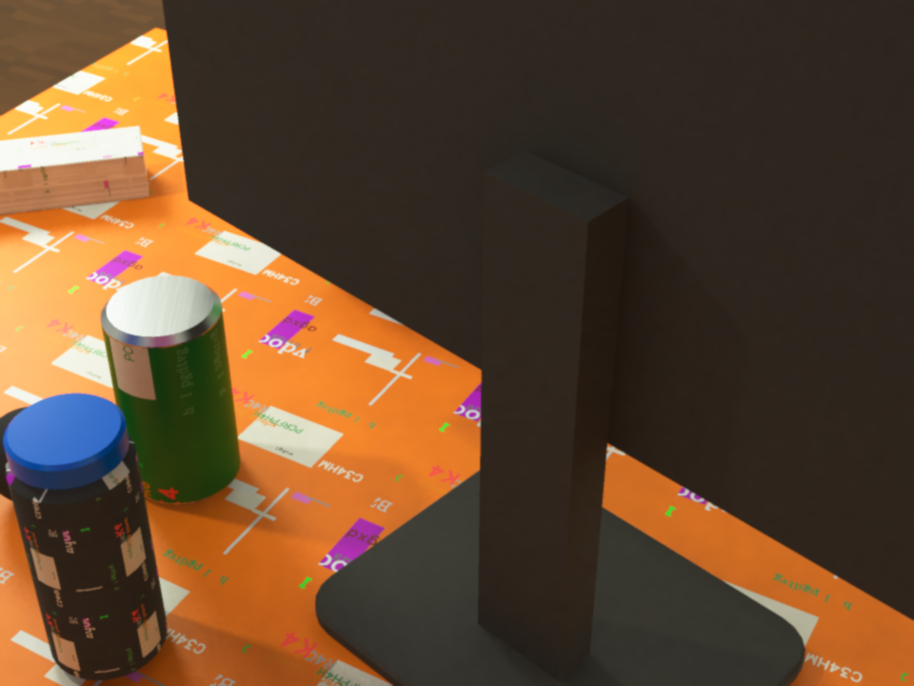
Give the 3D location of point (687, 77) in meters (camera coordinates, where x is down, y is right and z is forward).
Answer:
(-0.097, 0.084, 0.517)

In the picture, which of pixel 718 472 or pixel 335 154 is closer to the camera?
pixel 718 472

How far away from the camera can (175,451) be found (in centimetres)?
79.7

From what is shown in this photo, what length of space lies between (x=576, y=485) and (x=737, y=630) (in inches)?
6.38

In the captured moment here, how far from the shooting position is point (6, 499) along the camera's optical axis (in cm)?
83.0

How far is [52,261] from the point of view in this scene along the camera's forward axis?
103.2cm

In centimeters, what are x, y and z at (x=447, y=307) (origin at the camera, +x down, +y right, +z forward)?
(-1.7, -0.4, 68.2)

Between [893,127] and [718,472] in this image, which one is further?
[718,472]

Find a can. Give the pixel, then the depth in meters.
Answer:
[173, 386], 0.770 meters

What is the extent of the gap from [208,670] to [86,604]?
8.0 cm

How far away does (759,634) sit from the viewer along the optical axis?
73.5cm

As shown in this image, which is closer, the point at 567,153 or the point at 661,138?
the point at 661,138

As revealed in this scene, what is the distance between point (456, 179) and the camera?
2.084 ft

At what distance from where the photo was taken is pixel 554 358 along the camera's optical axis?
60.0 cm

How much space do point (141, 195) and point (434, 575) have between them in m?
0.471

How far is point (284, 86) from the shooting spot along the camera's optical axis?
697mm

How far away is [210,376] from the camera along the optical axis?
2.567 feet

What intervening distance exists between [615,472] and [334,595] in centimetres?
19.4
